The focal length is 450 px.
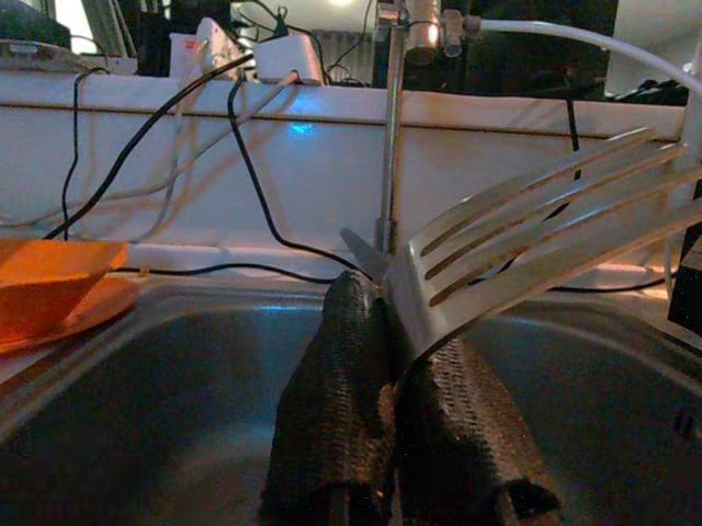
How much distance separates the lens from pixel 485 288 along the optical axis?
70 mm

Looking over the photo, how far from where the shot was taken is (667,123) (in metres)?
0.49

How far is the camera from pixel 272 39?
466 millimetres

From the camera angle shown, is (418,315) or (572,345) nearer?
(418,315)

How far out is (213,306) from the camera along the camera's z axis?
462 millimetres

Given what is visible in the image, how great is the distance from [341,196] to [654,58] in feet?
1.09

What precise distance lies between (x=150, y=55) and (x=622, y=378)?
2.075 ft

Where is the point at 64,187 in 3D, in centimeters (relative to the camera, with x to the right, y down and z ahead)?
(-33.1, -7.9, 50.4)

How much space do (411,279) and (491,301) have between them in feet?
0.07

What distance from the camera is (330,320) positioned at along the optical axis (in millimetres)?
79

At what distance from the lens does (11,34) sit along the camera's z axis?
55.4cm

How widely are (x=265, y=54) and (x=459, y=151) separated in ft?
0.81

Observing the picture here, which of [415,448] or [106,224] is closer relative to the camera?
[415,448]

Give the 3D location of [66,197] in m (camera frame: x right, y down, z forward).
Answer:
(-0.338, -0.070, 0.518)

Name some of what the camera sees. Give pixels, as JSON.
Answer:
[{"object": "fork", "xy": [528, 237]}]

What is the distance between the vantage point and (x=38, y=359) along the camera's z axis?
1.031 ft

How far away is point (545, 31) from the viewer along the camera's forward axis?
0.29 meters

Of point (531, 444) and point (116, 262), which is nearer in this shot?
point (531, 444)
